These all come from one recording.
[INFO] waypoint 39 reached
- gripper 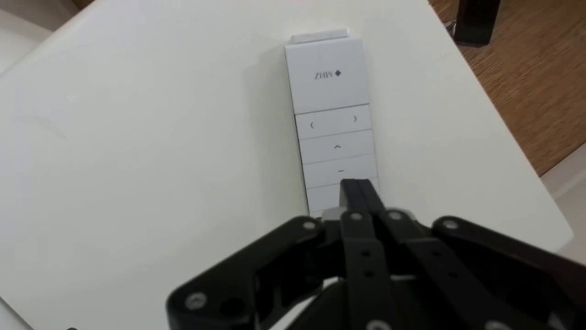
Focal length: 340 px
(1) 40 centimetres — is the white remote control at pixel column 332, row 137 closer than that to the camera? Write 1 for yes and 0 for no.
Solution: 1
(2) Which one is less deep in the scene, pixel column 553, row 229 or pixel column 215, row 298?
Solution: pixel column 215, row 298
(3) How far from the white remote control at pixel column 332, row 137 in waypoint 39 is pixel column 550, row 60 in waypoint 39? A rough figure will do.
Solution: 96 centimetres
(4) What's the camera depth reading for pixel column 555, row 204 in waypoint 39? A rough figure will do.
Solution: 22 centimetres
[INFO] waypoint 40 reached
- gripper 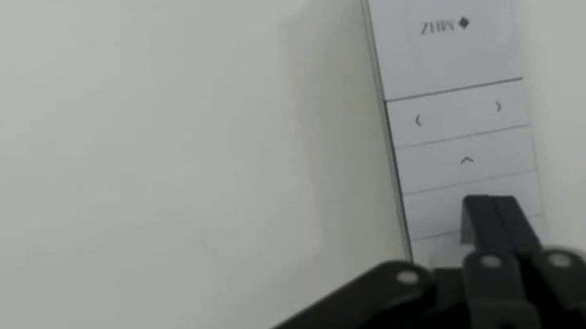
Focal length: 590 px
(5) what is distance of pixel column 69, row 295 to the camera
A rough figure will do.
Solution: 19 centimetres
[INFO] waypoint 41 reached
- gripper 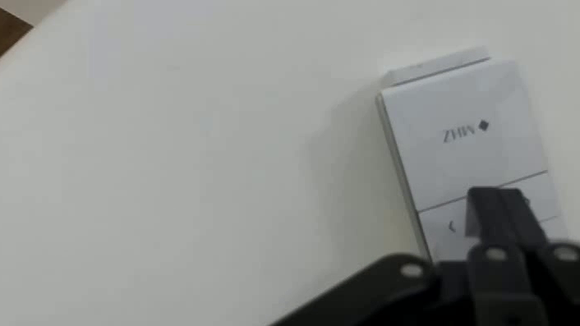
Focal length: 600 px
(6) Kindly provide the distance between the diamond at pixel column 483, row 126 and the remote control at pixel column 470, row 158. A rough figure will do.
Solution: 1 centimetre
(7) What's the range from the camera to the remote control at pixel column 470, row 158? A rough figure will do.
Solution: 17 centimetres
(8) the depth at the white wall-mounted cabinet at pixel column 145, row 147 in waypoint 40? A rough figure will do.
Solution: 19 centimetres
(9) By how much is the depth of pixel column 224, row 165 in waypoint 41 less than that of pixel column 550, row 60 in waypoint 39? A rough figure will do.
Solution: 67 centimetres
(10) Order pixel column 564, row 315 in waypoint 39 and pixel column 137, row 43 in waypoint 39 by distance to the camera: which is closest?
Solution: pixel column 564, row 315 in waypoint 39
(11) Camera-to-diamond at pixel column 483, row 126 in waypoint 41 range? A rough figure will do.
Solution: 17 centimetres
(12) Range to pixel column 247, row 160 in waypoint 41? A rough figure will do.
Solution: 18 centimetres
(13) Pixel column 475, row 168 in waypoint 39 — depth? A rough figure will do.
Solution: 21 centimetres
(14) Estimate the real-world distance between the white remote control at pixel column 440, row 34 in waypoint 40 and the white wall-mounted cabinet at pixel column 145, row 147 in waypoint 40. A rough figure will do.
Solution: 9 centimetres
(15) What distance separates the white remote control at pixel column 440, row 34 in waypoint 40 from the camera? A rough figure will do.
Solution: 17 centimetres
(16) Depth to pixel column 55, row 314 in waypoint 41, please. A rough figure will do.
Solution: 18 centimetres
